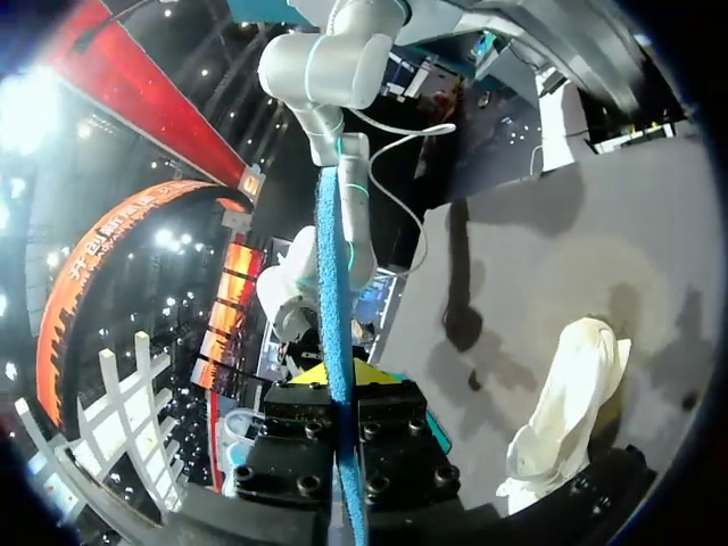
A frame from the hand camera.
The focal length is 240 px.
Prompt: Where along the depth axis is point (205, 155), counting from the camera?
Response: Approx. 4331 millimeters.

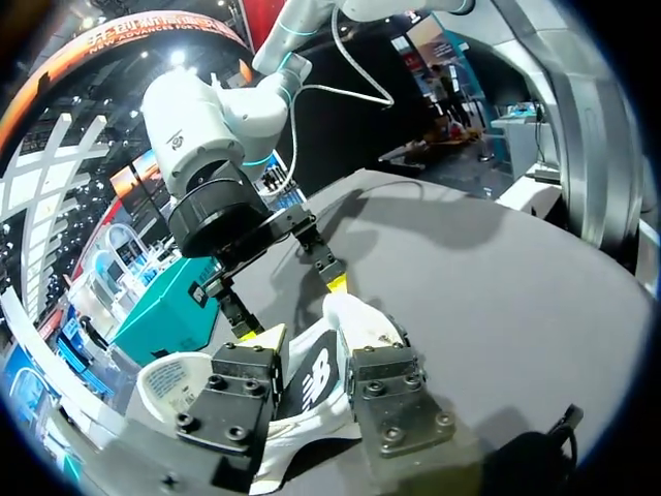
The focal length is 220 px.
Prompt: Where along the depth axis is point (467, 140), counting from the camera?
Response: Approx. 2603 millimeters.

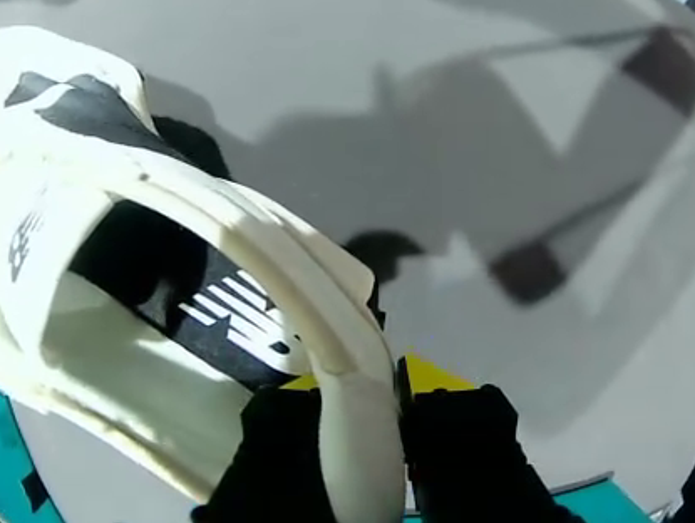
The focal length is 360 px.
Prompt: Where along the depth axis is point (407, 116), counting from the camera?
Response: Approx. 235 millimeters.

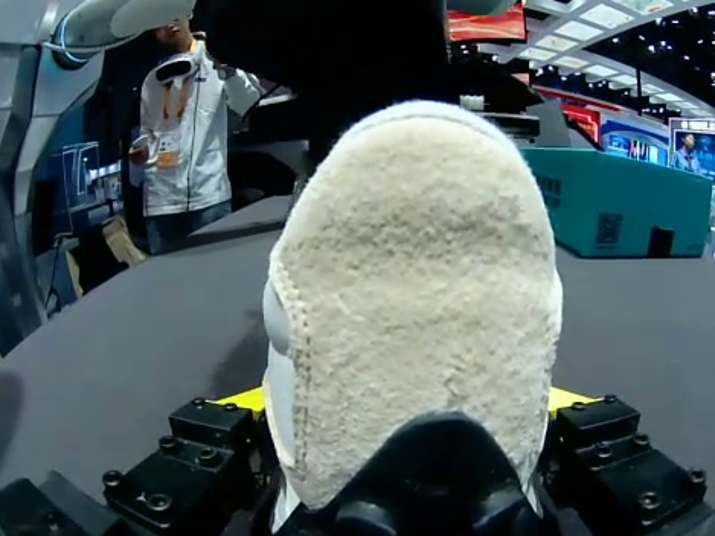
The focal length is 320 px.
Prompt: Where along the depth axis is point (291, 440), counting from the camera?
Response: Approx. 63 millimeters.

